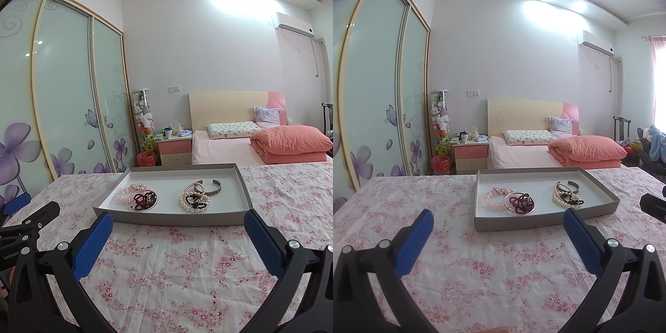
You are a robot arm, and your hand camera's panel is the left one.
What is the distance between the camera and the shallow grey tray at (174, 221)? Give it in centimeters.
27.1
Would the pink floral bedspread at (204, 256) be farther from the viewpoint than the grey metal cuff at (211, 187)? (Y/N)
N
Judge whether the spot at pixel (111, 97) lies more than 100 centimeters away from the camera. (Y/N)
Y
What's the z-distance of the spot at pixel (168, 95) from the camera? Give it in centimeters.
212.2
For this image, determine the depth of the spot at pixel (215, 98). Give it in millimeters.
1956
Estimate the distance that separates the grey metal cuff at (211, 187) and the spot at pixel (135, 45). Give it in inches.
97.7
